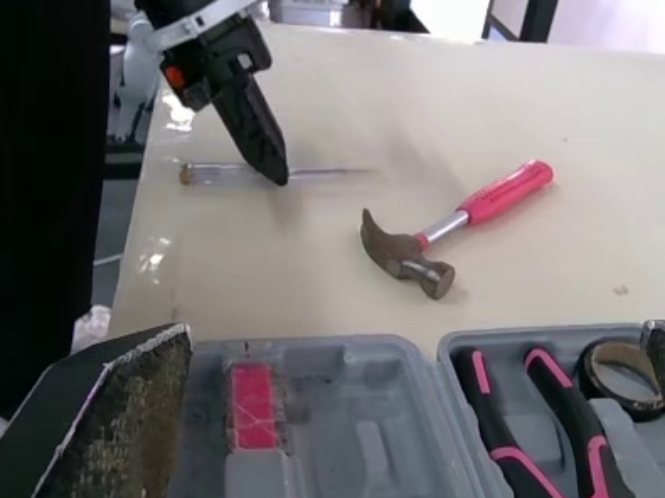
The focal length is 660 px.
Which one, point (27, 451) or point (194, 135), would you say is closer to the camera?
point (27, 451)

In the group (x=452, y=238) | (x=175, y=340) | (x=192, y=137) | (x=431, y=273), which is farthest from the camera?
(x=192, y=137)

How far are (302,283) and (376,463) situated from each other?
0.129m

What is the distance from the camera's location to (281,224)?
1.321 feet

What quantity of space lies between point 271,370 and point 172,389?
194mm

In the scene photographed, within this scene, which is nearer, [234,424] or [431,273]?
[234,424]

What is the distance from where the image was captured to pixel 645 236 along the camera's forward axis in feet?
1.386

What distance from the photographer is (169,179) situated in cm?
43.7

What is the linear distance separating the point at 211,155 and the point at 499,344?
257mm

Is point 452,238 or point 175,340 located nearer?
point 175,340

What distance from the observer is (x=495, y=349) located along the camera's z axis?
29.8 centimetres

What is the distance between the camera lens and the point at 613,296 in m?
0.365

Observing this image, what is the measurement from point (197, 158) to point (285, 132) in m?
0.075

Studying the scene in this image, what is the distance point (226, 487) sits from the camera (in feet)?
0.754

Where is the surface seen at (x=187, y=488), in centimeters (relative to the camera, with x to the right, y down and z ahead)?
(-5.4, 9.0, 23.9)

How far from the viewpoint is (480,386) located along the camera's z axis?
278mm

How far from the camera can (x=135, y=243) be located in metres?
0.379

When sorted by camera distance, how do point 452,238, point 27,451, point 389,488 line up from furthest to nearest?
point 452,238 > point 389,488 > point 27,451

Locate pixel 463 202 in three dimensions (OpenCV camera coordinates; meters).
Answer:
(0.084, -0.029, 0.419)

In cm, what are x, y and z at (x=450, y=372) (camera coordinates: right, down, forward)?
(5.1, 5.5, 28.1)

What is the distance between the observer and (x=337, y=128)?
513mm

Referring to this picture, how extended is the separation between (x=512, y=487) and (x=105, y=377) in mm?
209

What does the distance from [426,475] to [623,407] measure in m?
0.104
